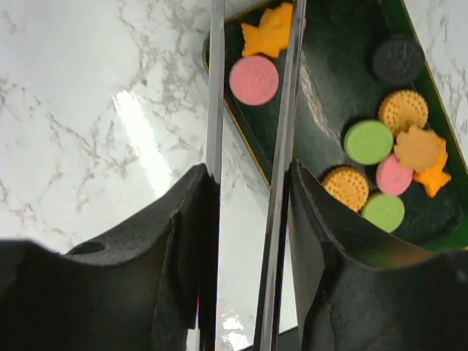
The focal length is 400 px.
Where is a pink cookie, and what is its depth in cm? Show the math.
Position in the image: (393, 177)
Opposite edges: (381, 190), (401, 167)
Size in pixels = √((401 - 381)² + (190 - 167)²) = 30 px
Real size ≈ 3.0 cm
Depth = focal length · real size / size in pixels = 400 · 3.0 / 30 = 40.0 cm
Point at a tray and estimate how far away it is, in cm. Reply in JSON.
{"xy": [356, 5], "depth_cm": 35.9}
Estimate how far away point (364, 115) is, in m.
0.38
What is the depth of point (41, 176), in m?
0.35
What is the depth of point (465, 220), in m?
0.41
